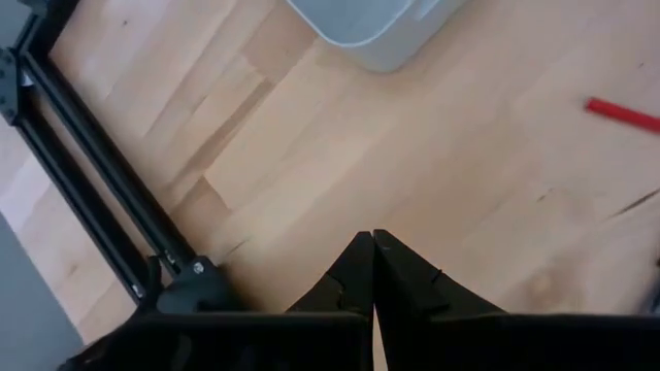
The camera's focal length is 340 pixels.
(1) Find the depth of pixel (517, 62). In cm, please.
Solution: It's 22.2 centimeters away.
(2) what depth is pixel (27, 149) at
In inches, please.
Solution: Maybe 15.5 inches.
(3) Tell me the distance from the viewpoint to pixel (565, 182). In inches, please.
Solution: I'd estimate 8.5 inches.
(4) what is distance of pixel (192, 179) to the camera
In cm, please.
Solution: Roughly 31.5 centimeters from the viewpoint.
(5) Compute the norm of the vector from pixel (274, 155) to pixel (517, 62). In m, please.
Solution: Straight line: 0.193 meters.
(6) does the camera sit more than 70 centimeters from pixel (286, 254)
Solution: No.
